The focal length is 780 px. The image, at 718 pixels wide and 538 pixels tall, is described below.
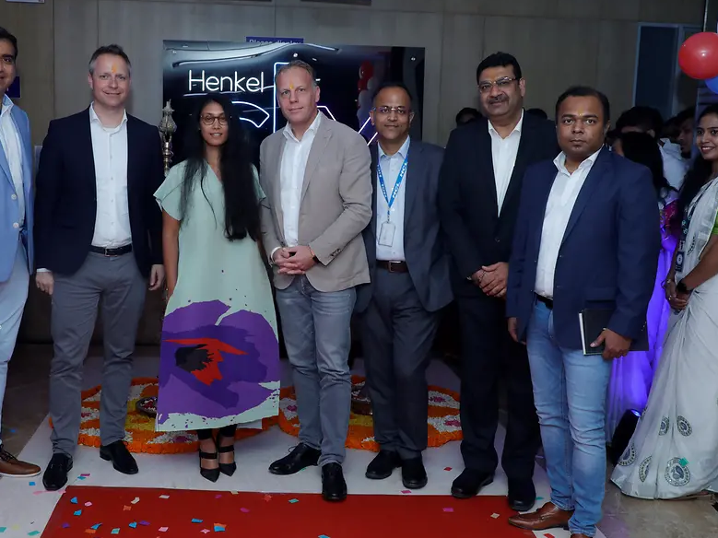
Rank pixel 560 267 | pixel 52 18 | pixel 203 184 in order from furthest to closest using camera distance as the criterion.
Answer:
pixel 52 18 → pixel 203 184 → pixel 560 267

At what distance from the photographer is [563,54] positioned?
234 inches

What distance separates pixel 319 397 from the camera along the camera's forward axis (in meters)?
3.57

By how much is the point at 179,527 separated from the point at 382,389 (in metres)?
1.10

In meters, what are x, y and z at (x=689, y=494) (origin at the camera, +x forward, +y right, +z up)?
(3.43, 1.43, -0.97)

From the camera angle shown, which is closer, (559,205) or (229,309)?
(559,205)

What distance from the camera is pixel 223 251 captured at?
3342 millimetres

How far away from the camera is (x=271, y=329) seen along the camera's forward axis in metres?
3.50

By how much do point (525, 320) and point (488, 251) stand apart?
1.34 ft

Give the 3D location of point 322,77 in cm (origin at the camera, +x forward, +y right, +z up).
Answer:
(570, -27, 139)

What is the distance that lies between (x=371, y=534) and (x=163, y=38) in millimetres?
4031

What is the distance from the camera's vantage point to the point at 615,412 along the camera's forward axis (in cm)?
400

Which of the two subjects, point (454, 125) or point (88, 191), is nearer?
point (88, 191)

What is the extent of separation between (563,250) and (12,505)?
2347 millimetres

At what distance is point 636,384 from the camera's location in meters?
3.98

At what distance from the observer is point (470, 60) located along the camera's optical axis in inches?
232

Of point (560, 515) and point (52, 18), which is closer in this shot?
point (560, 515)

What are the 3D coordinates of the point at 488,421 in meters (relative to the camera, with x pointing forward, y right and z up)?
(3.39, 0.56, -0.66)

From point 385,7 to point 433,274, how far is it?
3.06 meters

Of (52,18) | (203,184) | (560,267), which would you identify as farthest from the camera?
(52,18)

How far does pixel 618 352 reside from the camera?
271 centimetres

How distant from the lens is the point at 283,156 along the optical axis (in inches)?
131

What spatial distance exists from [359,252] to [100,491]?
4.84 feet
